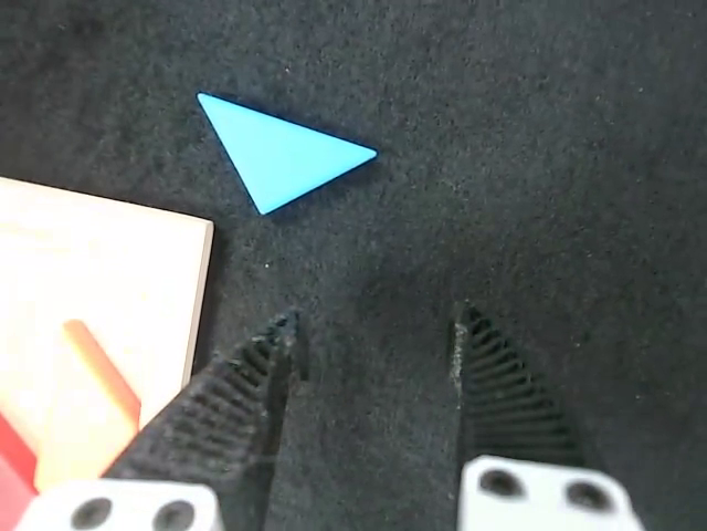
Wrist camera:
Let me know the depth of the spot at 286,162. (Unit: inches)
5.1 inches
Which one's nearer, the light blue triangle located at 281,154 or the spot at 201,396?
the spot at 201,396
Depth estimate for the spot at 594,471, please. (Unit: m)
0.079 meters
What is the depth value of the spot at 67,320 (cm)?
14.1 centimeters
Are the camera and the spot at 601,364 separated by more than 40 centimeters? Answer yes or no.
no
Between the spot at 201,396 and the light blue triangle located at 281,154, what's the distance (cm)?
6.4 centimeters
